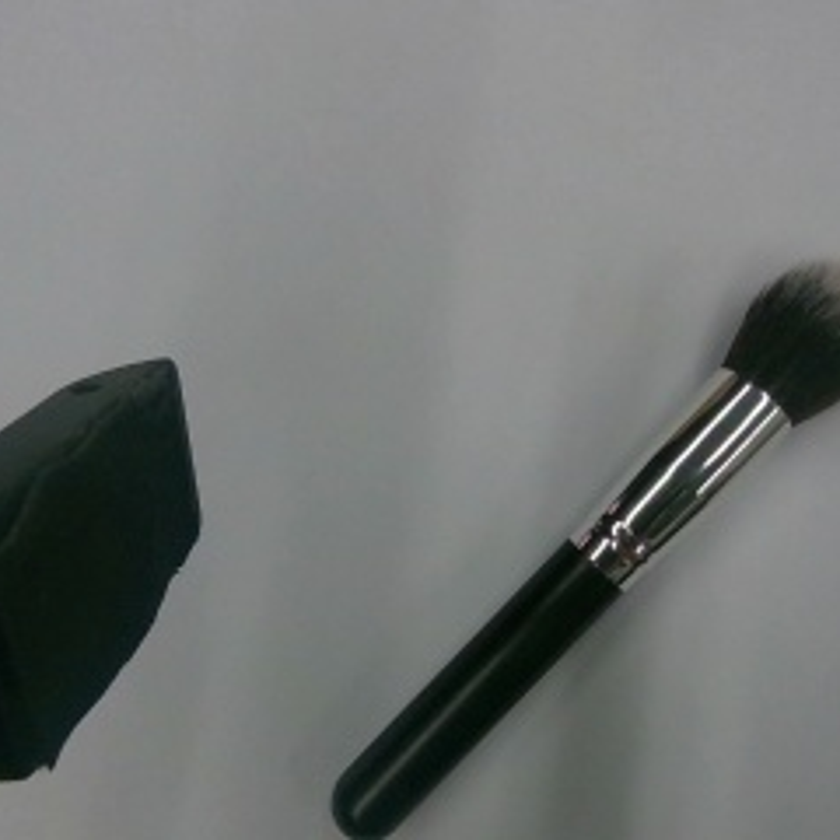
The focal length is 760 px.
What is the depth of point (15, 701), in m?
0.061
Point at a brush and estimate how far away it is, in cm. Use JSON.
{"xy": [820, 323], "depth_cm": 15.9}
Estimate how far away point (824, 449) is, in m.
0.177
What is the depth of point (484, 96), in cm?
20.0
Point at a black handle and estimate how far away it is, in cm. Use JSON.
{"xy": [502, 663], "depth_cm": 16.2}
